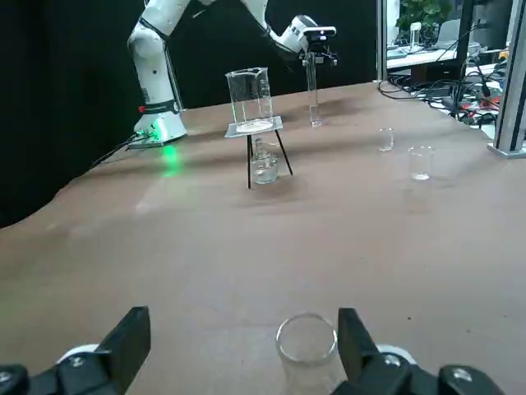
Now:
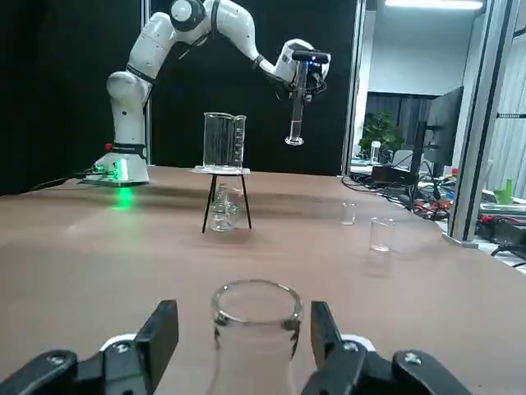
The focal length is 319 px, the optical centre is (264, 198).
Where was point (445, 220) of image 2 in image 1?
[493, 124]
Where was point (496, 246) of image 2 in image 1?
out of view
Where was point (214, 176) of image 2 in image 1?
[249, 136]
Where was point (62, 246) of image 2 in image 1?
[137, 227]
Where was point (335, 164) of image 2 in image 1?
[370, 67]
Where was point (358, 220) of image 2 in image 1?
[398, 143]
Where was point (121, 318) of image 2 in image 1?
[203, 291]
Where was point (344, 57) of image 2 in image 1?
out of view
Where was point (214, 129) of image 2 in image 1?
[238, 88]
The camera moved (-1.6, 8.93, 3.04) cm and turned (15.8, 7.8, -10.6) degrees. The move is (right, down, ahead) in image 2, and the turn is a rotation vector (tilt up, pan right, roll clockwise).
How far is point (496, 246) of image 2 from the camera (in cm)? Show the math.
Match in image 1: out of view, so can't triangulate
Depth: about 70.4 cm
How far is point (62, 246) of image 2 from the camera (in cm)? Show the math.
Match in image 1: (137, 227)
Lens distortion: small
Without the rotation = (137, 227) rotated by (-15.8, -7.8, 10.6) degrees = (62, 293)
Parallax in y = 293 - 246 = 47 px
Pixels from centre = 293 - 198 = 95 px
Depth = (focal length * move down - pixels from centre * move ahead) / parallax = (319 * 8.93 - 95 * 3.04) / 47 = (2848.67 - 288.8) / 47 = 2559.87 / 47 = 54.5 cm
